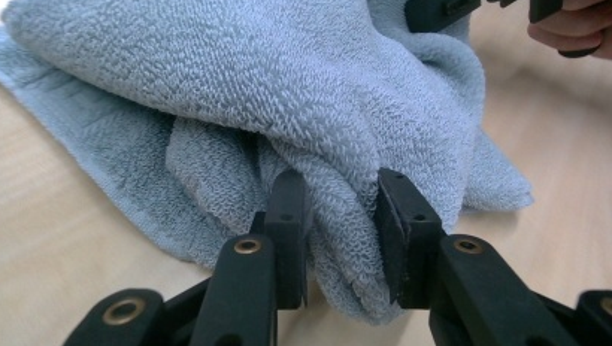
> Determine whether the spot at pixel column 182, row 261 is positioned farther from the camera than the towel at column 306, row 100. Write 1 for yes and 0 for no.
1
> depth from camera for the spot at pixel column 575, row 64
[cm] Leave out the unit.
29.8
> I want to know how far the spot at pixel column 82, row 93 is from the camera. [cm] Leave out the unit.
15.7
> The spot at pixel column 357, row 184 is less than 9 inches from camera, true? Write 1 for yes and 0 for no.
1
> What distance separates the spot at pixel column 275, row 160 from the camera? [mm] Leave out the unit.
103
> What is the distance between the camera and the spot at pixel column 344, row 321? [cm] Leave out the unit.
13.1
